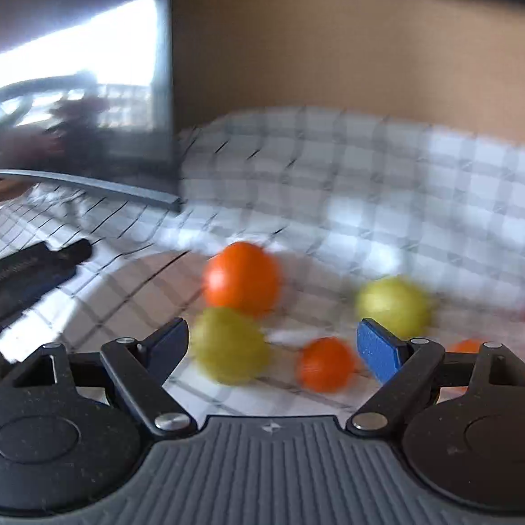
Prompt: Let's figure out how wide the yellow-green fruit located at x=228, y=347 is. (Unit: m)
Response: 0.052

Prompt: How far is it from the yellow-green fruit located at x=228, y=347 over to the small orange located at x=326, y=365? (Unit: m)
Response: 0.070

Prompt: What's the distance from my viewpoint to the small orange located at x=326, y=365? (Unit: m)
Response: 0.225

